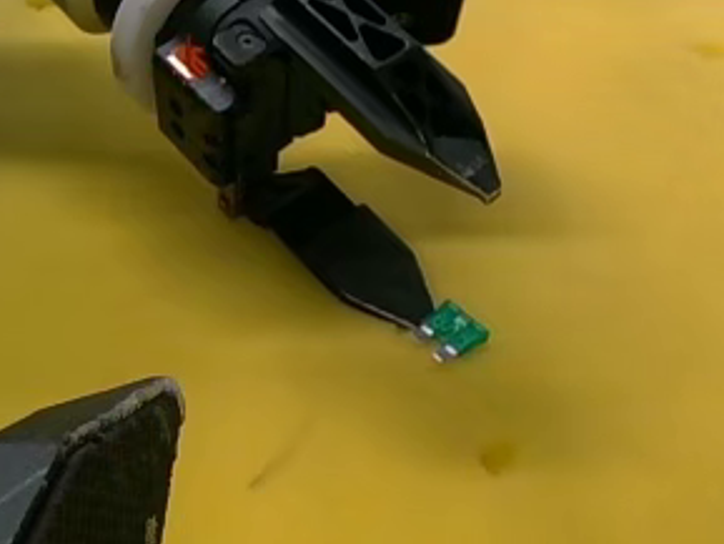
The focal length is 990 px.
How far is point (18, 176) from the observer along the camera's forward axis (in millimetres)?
341

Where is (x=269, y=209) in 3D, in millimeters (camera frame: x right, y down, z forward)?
(-30, -20, 333)

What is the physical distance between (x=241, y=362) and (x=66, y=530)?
214 mm

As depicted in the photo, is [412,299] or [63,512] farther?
[412,299]

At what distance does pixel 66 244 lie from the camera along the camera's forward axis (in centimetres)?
31.7

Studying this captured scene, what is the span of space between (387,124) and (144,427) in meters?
0.173

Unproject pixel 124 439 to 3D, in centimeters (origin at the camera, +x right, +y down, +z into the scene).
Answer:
(-2.1, 1.5, 8.8)

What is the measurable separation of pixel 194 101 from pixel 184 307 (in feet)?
0.202

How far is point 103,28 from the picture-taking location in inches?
12.69

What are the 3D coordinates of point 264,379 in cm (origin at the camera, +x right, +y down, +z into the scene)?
(-2.7, 3.1, 28.3)

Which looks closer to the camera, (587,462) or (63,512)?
(63,512)

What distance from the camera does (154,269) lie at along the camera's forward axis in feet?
1.024

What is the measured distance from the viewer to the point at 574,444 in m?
0.279

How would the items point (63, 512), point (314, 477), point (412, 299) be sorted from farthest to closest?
point (412, 299) → point (314, 477) → point (63, 512)

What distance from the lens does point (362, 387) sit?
28.5 centimetres

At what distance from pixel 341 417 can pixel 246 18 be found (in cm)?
11.1

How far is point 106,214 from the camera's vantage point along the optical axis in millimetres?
330

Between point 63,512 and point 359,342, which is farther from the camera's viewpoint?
point 359,342

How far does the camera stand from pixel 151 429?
0.096 metres

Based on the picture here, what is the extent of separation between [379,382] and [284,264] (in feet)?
0.186

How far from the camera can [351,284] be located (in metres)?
0.314

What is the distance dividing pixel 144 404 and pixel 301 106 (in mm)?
210

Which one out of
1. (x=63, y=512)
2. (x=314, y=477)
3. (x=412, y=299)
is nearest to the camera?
(x=63, y=512)
